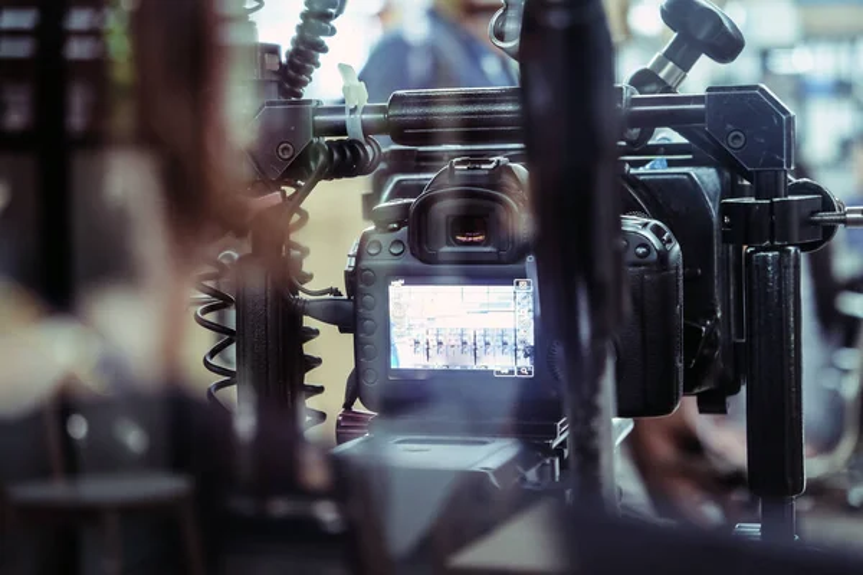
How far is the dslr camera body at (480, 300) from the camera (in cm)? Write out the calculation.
Edges: (346, 285), (680, 285)
Physical size ~ 14.2 cm
Size in the image = 680 - 346 = 334 px
Focal length ~ 1910 px
Depth = focal length * physical size / size in the image = 1910 * 14.2 / 334 = 81.2 cm
